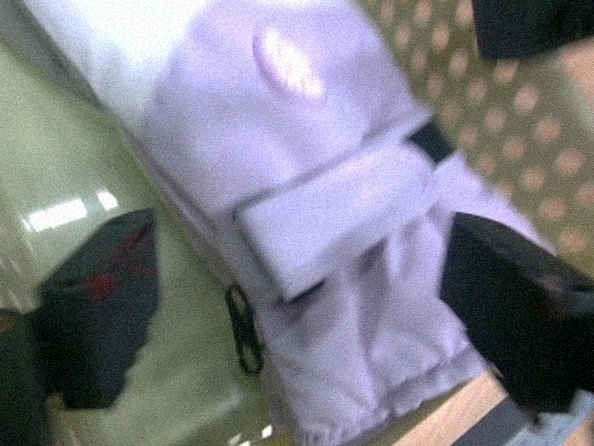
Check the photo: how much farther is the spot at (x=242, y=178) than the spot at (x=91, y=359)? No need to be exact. ~51 mm.
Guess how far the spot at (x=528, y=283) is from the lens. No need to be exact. ~70 mm.
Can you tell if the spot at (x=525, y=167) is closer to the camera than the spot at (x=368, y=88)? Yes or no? No.
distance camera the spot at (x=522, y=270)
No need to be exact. ~72 mm.
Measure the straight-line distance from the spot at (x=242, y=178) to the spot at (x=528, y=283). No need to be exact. ~70 mm.
